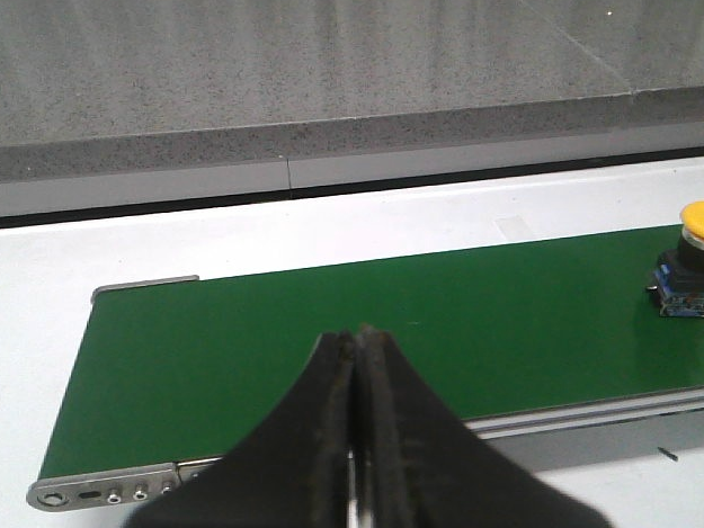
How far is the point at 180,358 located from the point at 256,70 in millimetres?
416

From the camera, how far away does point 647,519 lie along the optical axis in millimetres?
347

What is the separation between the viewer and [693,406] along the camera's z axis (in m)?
0.341

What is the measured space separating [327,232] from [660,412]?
341 millimetres

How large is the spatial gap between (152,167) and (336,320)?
300 millimetres

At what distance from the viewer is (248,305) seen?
0.405 meters

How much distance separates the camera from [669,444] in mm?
384

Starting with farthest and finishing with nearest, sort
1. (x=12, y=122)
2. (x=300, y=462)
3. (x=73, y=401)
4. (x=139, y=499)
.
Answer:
(x=12, y=122)
(x=73, y=401)
(x=139, y=499)
(x=300, y=462)

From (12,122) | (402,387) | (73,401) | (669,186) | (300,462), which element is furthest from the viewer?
(669,186)

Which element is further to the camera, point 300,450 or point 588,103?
point 588,103

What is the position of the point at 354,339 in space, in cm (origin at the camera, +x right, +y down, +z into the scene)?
(0.0, 1.6, 11.9)

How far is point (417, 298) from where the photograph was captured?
0.404 metres

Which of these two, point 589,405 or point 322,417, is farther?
point 589,405

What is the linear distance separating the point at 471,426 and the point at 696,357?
154mm

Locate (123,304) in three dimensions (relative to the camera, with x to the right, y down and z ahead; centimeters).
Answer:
(-16.8, 3.0, 40.9)

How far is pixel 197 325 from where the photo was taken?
15.43 inches

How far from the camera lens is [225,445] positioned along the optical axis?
32.0 cm

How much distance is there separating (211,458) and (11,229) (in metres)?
0.424

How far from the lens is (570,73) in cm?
63.2

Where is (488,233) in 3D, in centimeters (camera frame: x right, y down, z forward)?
(14.1, -3.1, 56.9)

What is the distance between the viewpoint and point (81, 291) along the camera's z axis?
0.519 meters

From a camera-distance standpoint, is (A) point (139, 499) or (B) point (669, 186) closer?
(A) point (139, 499)

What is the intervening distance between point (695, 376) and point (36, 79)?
28.43 inches
